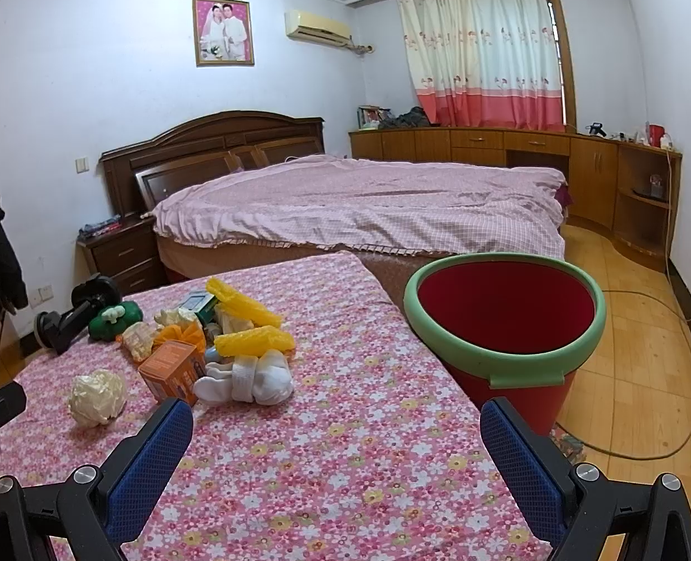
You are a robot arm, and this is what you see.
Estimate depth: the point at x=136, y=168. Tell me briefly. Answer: The depth is 6.1 ft.
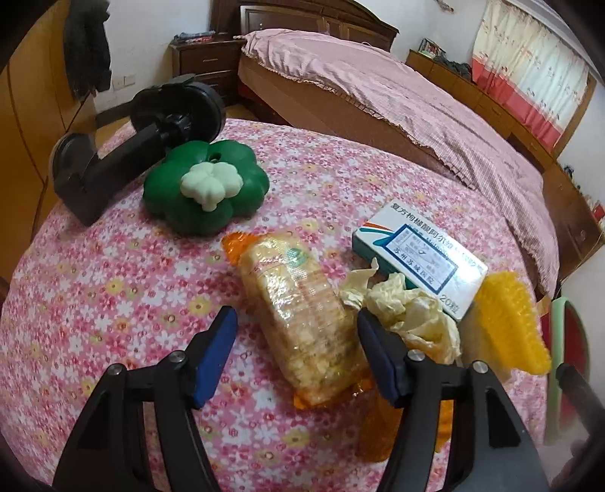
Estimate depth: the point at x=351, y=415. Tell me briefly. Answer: The depth is 0.3 ft.
